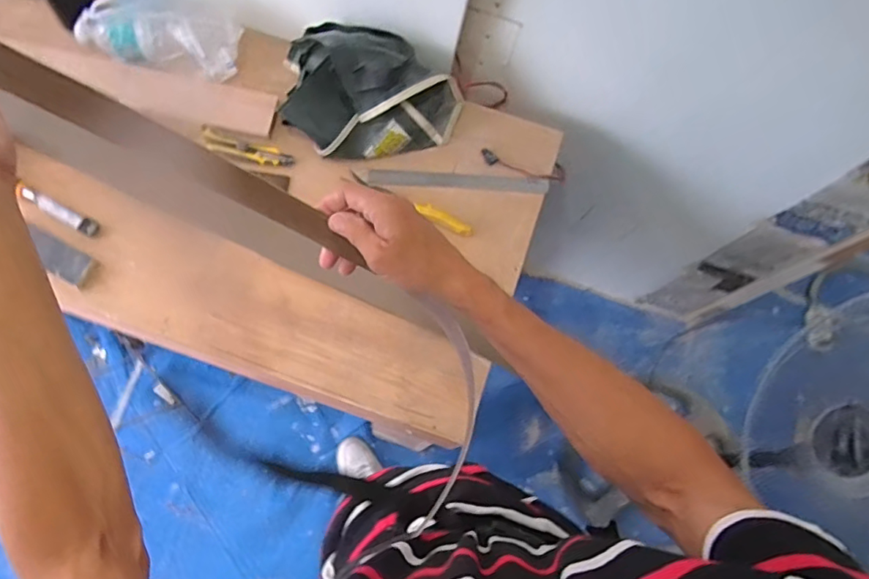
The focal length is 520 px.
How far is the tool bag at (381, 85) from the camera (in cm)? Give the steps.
Opposite edges: (281, 103), (462, 103)
True span: about 30.4 cm
Span in the image = 462 - 281 = 181 px
Depth = focal length * true span / span in the image = 520 * 30.4 / 181 = 87.3 cm
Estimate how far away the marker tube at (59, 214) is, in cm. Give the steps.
Opposite edges: (19, 192), (99, 232)
True span: about 15.1 cm
Span in the image = sqrt((99 - 19)^2 + (232 - 192)^2) = 89 px
Depth = focal length * true span / span in the image = 520 * 15.1 / 89 = 88.2 cm
